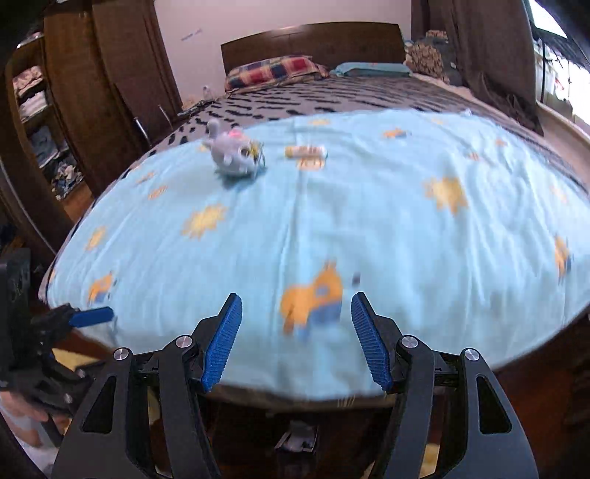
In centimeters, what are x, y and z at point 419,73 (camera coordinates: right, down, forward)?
(95.4, -127.9, 116.3)

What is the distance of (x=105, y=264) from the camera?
253 mm

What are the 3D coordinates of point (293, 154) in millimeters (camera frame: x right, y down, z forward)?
(0, -135, 333)

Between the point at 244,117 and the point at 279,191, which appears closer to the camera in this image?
the point at 279,191

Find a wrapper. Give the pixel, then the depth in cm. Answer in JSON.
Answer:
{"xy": [305, 152], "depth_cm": 32.1}

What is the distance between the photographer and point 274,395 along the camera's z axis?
161 millimetres

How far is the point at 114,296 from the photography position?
211 mm

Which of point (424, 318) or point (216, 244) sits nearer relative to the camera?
point (424, 318)

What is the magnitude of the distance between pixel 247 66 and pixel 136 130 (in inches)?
35.39

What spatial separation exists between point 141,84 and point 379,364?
6.709ft

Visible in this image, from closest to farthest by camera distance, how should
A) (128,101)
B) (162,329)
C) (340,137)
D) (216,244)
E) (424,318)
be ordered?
1. (424,318)
2. (162,329)
3. (216,244)
4. (340,137)
5. (128,101)

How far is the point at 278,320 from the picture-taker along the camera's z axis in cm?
15.9

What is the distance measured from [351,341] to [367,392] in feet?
0.161

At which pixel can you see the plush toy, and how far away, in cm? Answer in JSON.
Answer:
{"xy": [232, 155], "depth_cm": 28.0}

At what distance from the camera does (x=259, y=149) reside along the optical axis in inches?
12.17

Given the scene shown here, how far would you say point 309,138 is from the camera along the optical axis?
0.382 metres

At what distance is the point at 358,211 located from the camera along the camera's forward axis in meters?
0.210

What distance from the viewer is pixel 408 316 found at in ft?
0.452

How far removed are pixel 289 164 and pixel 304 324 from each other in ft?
0.803
